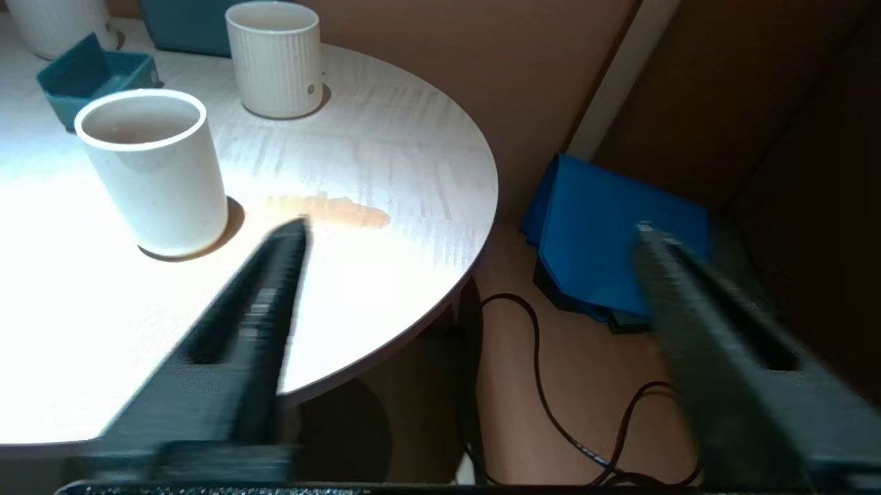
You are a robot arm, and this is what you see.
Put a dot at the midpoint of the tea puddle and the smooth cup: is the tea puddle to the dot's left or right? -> Right.
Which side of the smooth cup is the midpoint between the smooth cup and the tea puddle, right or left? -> Right.
